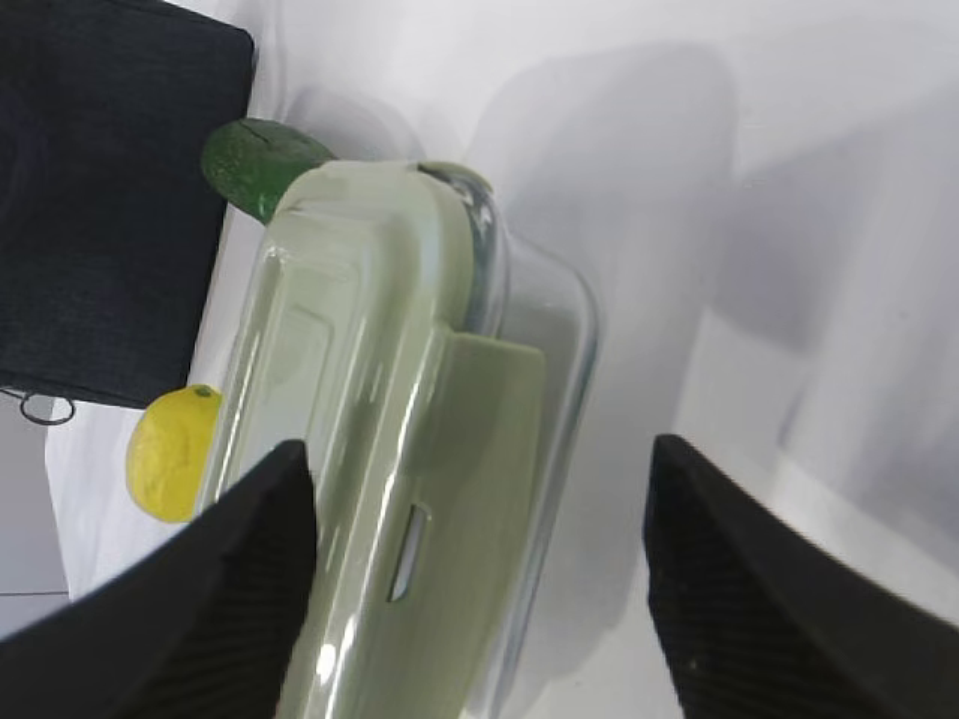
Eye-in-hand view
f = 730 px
[request] Is the box at (406, 451) within a radius of 3.4 centimetres around the gripper fingertips?
(A) No (B) Yes
[reply] B
